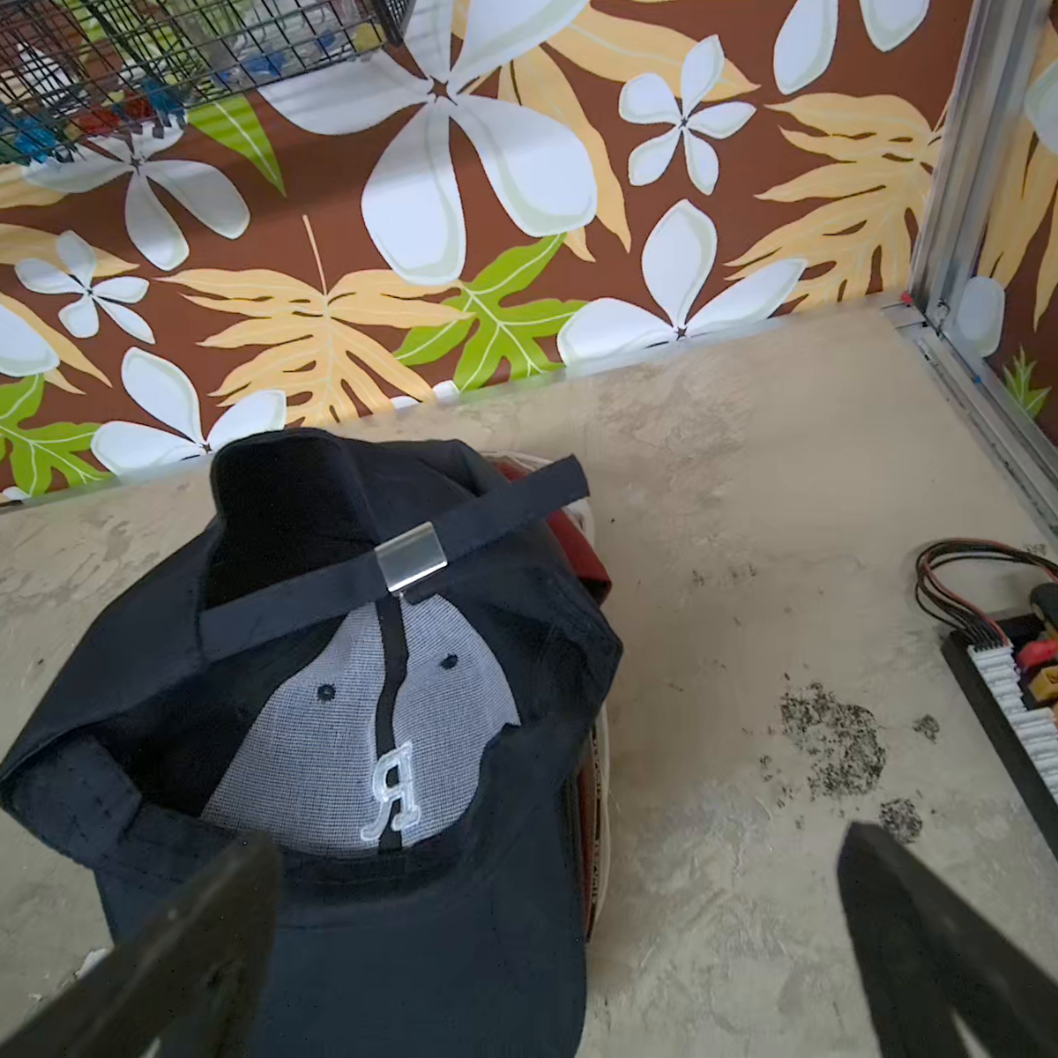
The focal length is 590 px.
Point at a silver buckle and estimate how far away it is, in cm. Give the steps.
Pixel: (409, 556)
Edges: (382, 571), (439, 542)
Apparent size = sqrt((439 - 382)^2 + (571 - 542)^2) = 64 px
Real size ≈ 2.0 cm
Depth = focal length * real size / apparent size = 590 * 2.0 / 64 = 18.4 cm
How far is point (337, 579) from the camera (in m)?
0.185
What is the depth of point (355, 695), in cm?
29.5
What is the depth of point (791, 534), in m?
0.394
